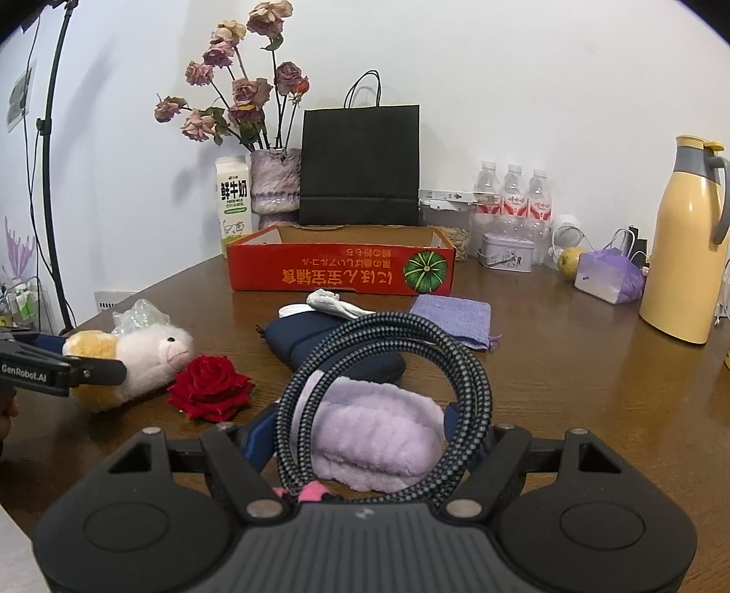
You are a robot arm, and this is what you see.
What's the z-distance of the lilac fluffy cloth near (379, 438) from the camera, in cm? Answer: 15.7cm
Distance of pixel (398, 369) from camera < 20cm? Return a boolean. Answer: false
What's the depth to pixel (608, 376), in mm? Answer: 268mm
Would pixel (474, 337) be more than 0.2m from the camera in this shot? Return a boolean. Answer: true
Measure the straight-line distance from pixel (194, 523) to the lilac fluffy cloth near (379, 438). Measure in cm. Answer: 11.7cm
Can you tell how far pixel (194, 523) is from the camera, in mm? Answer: 47mm
